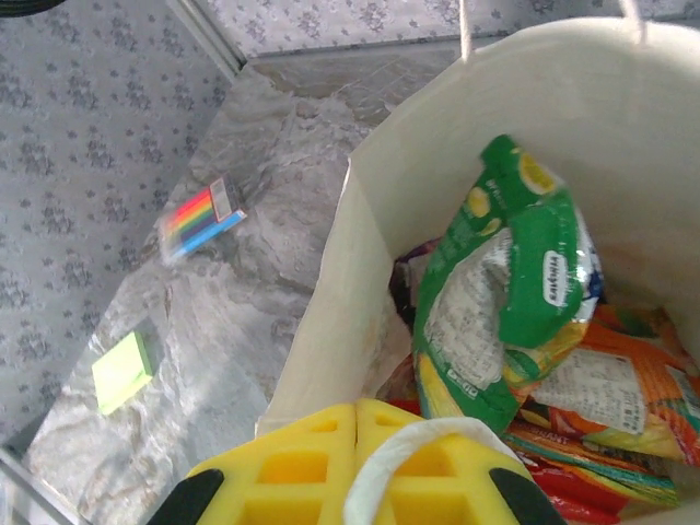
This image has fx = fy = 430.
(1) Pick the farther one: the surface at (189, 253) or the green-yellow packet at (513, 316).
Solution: surface at (189, 253)
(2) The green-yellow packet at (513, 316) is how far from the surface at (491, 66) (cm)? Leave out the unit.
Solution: 11.6
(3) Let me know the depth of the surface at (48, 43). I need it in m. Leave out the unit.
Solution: 0.563
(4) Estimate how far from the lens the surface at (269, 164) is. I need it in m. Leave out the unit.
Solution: 0.620
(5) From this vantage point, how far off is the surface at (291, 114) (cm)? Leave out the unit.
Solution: 65.1
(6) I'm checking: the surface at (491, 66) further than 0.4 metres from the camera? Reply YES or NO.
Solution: NO.
